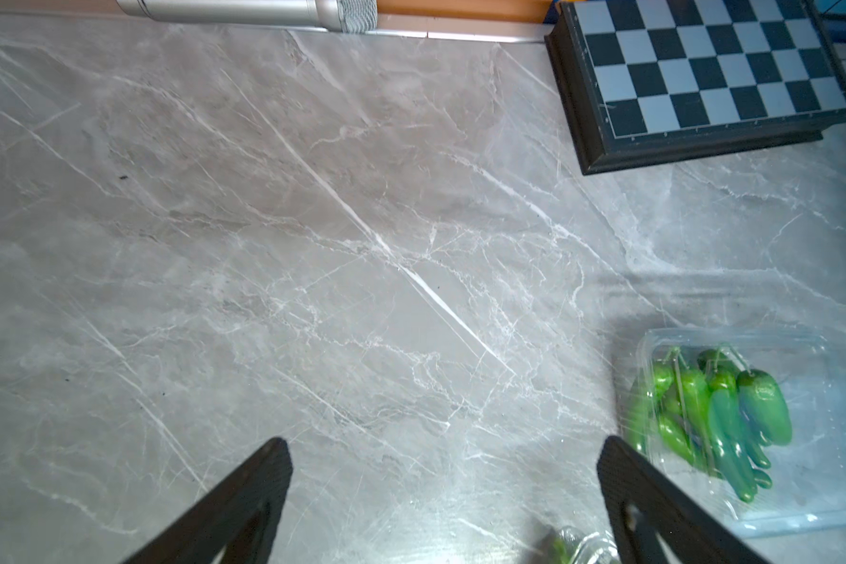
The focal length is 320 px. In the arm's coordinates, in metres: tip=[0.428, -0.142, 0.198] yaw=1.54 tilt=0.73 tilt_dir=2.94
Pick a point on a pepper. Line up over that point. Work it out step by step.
Pepper: at (763, 402)
Going straight down, the gripper lands at: (416, 395)
Error right in the image: about 0.253 m
Error up in the image: about -0.004 m
Image right, in the arm's axes = (cos(yaw), sin(yaw)) = (cos(1.54), sin(1.54)) = (0.031, 1.000)
Image up, in the arm's axes = (-sin(yaw), cos(yaw)) = (-1.000, 0.031)
Move = error right * image right + error up * image up = 0.253 * (0.031, 1.000) + (-0.004) * (-1.000, 0.031) = (0.012, 0.253) m
Target = tip + move = (0.428, -0.142) + (0.012, 0.253) = (0.440, 0.111) m
Distance to move = sqrt(0.012^2 + 0.253^2) = 0.253 m
Lined up before moving (within 0.02 m)? 0.253 >= 0.02, so no
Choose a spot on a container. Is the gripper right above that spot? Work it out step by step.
Container: at (826, 487)
Going straight down, the gripper lands at: (416, 395)
Error right in the image: about 0.386 m
Error up in the image: about -0.085 m
Image right, in the arm's axes = (cos(yaw), sin(yaw)) = (cos(1.54), sin(1.54)) = (0.031, 1.000)
Image up, in the arm's axes = (-sin(yaw), cos(yaw)) = (-1.000, 0.031)
Move = error right * image right + error up * image up = 0.386 * (0.031, 1.000) + (-0.085) * (-1.000, 0.031) = (0.097, 0.383) m
Target = tip + move = (0.428, -0.142) + (0.097, 0.383) = (0.525, 0.241) m
Distance to move = sqrt(0.097^2 + 0.383^2) = 0.395 m
Lined up (within 0.02 m)? 0.395 >= 0.02, so no
